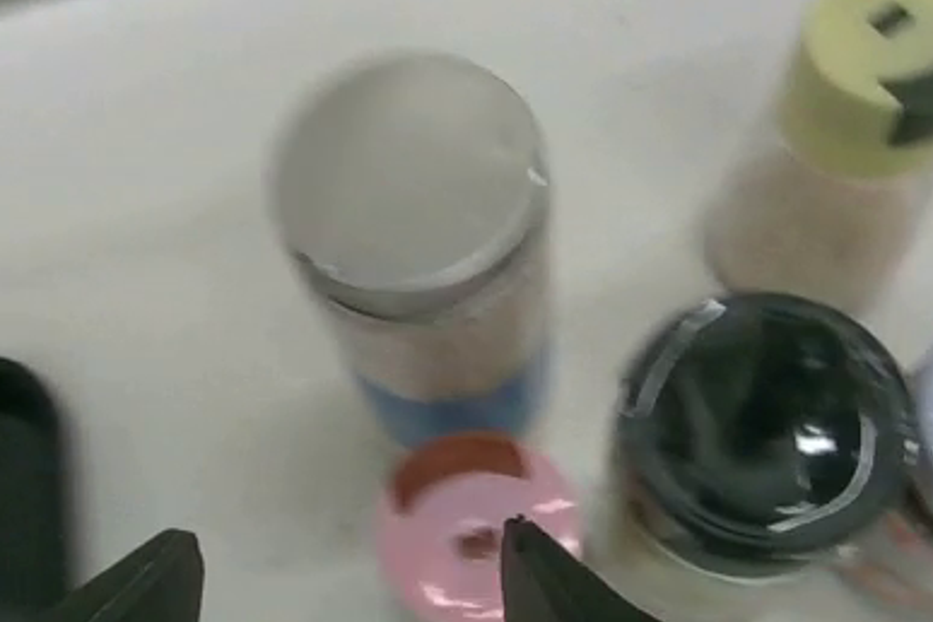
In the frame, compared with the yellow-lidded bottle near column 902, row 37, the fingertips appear lower.
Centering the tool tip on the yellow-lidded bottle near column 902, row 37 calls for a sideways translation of 13 centimeters right.
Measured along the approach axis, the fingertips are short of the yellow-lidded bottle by 14 centimeters.
